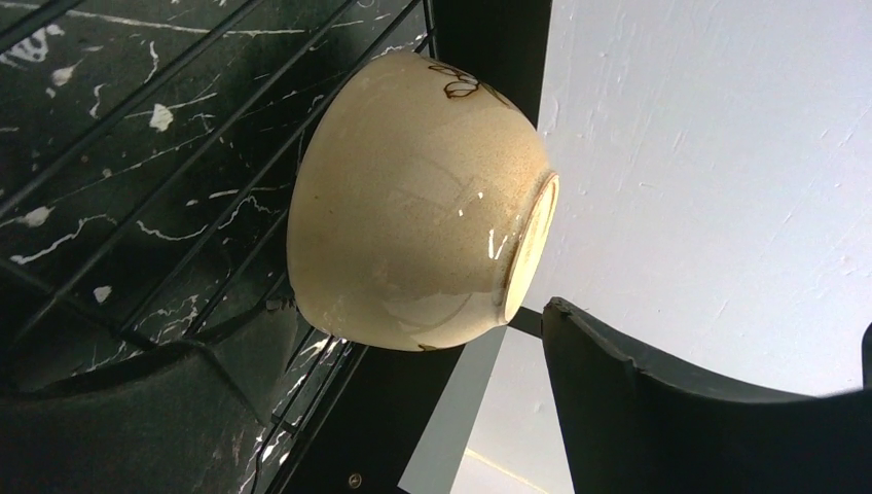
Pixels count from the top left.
What is the forward (approach-axis) distance from the jaw tips to the beige bowl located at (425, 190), in cm? Reply in plain English.
1.3 centimeters ahead.
How far across, left or right, is the beige bowl from the jaws, in cm? Reply in plain English.
Best guess: 0.5 centimeters to the right.
